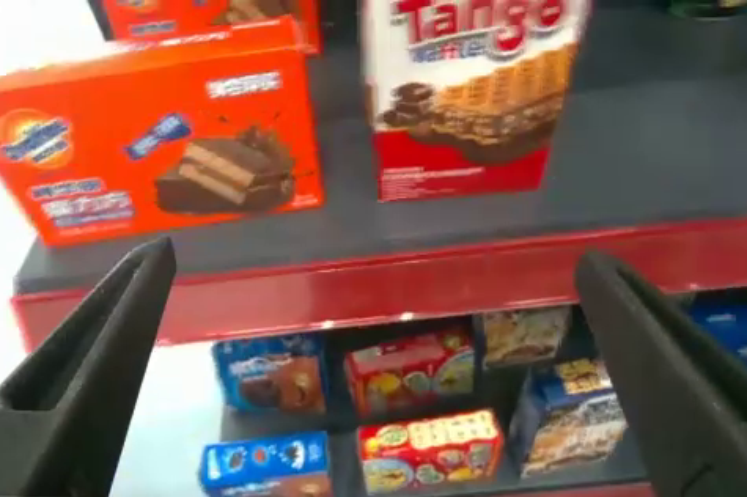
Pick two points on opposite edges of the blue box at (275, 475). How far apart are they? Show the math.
Actual span ≈ 12.4 cm
Edge pixels: (202, 484), (327, 469)
Span in pixels = sqrt((327 - 202)^2 + (484 - 469)^2) = 126 px
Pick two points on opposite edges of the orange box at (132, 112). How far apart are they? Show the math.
Actual span ≈ 9.6 cm
Edge pixels: (122, 42), (149, 229)
Span in pixels = sqrt((149 - 122)^2 + (229 - 42)^2) = 189 px
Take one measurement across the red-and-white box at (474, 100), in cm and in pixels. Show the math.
Actual span ≈ 9.8 cm
Edge pixels: (368, 100), (563, 100)
Span in pixels = 563 - 368 = 195 px
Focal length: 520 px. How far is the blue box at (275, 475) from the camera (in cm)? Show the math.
Distance from the camera = focal length * actual span / span in pixels = 520 * 12.4 / 126 = 51.2 cm
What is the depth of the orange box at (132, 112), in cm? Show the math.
Distance from the camera = focal length * actual span / span in pixels = 520 * 9.6 / 189 = 26.4 cm
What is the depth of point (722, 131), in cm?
32.6
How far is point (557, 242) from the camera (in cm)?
27.5
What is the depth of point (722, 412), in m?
0.078
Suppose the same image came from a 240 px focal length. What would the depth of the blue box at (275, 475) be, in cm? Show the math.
Distance from the camera = focal length * actual span / span in pixels = 240 * 12.4 / 126 = 23.6 cm
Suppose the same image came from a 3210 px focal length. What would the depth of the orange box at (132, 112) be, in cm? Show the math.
Distance from the camera = focal length * actual span / span in pixels = 3210 * 9.6 / 189 = 163.0 cm
